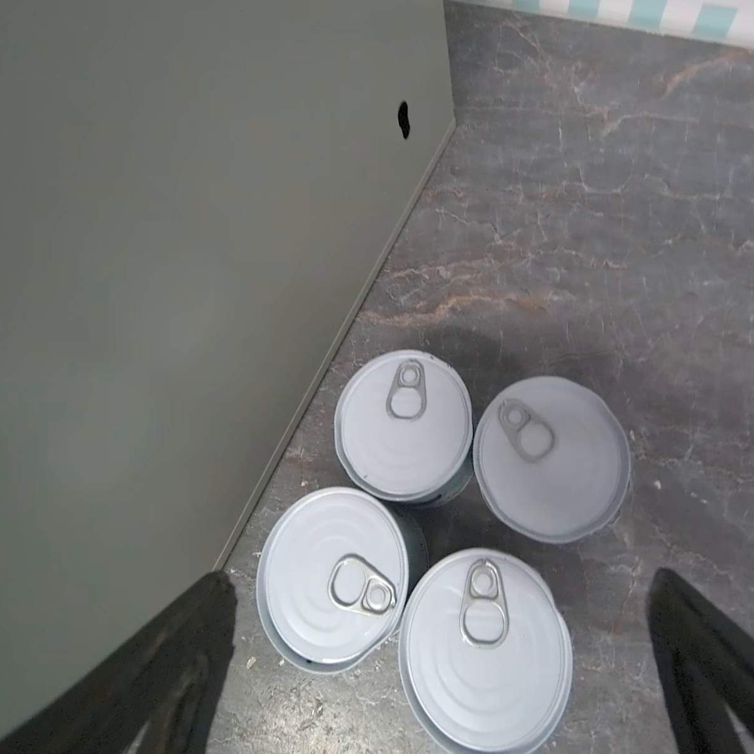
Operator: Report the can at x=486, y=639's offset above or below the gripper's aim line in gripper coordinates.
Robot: It's 9.8 centimetres down in the gripper's frame.
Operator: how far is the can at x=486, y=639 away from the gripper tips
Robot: About 11.2 centimetres from the can at x=486, y=639.
